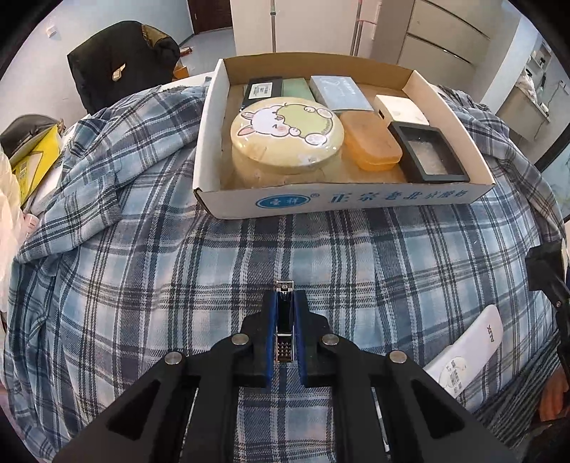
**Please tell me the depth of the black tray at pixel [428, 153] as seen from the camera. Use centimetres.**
17.0 cm

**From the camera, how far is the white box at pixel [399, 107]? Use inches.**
6.6 in

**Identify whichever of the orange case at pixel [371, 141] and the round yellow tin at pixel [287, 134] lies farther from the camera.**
the orange case

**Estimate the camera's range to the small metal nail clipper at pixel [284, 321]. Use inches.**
4.4 in

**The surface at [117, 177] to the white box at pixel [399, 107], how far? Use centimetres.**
27.8 cm

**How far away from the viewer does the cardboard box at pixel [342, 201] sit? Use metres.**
0.132 m

